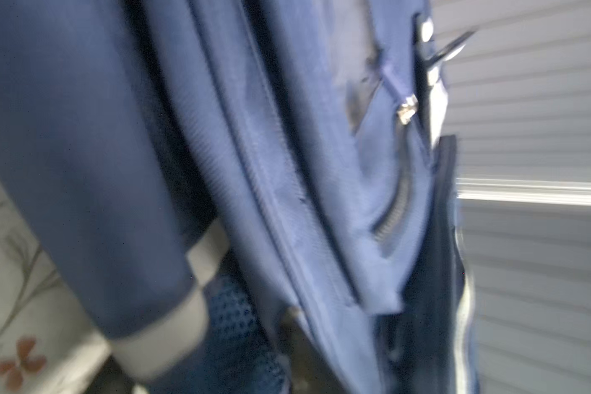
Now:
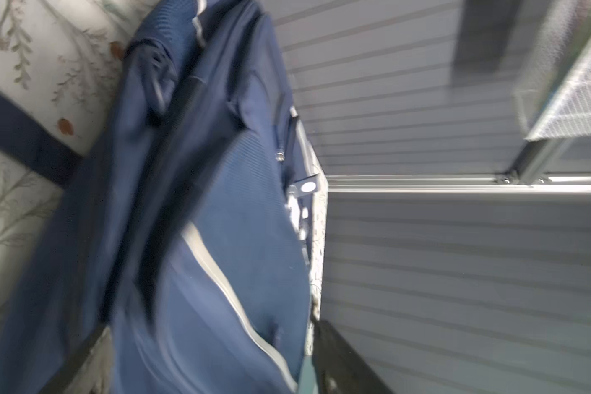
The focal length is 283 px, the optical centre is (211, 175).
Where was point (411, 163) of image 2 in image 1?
[530, 165]
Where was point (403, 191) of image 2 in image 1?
[511, 199]
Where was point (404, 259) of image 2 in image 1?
[512, 284]
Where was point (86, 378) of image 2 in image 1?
on the gripper
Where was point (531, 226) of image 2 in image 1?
out of view
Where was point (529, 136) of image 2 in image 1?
out of view
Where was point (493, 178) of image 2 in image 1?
out of view
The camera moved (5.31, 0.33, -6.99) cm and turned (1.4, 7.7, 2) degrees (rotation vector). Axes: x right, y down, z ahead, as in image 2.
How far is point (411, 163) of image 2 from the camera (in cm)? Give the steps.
Same point in image 1: (530, 165)
Lens distortion: small
With the camera's turn undone = (530, 165) rotated by (-1.4, -7.7, -2) degrees = (454, 164)
Parallax in x = 454 - 411 = 43 px
Pixels from centre = 454 - 211 = 243 px
Depth = (focal length * move right - pixels from centre * move ahead) / parallax = (283 * 5.31 - 243 * (-6.99)) / 43 = (1502.73 - (-1698.57)) / 43 = 3201.3 / 43 = 74.4 cm
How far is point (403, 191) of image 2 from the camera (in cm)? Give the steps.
Same point in image 1: (511, 199)
Lens distortion: small
With the camera's turn undone = (511, 199) rotated by (-1.4, -7.7, -2) degrees = (441, 194)
Parallax in x = 441 - 403 = 38 px
Pixels from centre = 441 - 211 = 230 px
Depth = (focal length * move right - pixels from centre * move ahead) / parallax = (283 * 5.31 - 230 * (-6.99)) / 38 = (1502.73 - (-1607.7)) / 38 = 3110.43 / 38 = 81.9 cm
